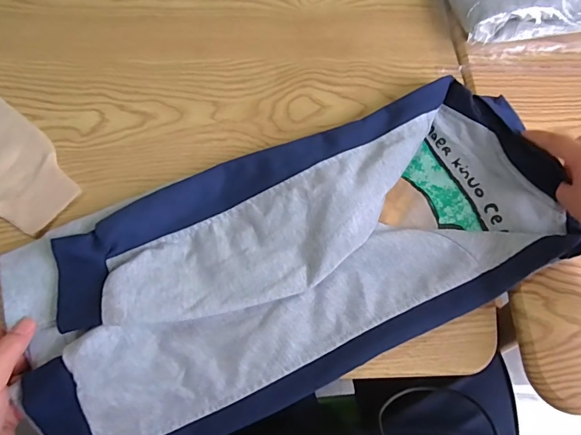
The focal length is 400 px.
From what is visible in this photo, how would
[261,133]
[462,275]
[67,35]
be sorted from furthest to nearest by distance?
[67,35]
[261,133]
[462,275]

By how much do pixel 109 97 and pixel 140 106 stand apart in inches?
1.57

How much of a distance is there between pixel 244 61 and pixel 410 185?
251mm

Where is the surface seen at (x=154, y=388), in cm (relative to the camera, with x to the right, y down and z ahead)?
(-11.1, 14.0, 34.9)

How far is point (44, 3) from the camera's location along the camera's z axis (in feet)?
1.793

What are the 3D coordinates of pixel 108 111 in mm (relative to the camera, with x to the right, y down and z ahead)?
(-206, -121, 464)

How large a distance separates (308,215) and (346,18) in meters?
0.295

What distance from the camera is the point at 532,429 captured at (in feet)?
3.175

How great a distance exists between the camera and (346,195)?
0.370 meters

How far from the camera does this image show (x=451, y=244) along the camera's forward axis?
369mm

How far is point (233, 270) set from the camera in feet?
1.229

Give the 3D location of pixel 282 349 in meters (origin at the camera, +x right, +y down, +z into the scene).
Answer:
(-0.006, 0.113, 0.357)

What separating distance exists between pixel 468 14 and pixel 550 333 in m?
0.370

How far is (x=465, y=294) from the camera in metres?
0.359

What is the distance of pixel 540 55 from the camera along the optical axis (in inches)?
18.87

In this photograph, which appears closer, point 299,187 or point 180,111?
point 299,187

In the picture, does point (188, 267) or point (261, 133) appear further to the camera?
point (261, 133)

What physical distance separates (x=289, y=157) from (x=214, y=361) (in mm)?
198

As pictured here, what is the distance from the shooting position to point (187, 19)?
529mm

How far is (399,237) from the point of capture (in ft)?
1.216

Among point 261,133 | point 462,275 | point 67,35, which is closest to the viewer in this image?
point 462,275

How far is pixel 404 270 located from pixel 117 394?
264 mm

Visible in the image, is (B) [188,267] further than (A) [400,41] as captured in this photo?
No
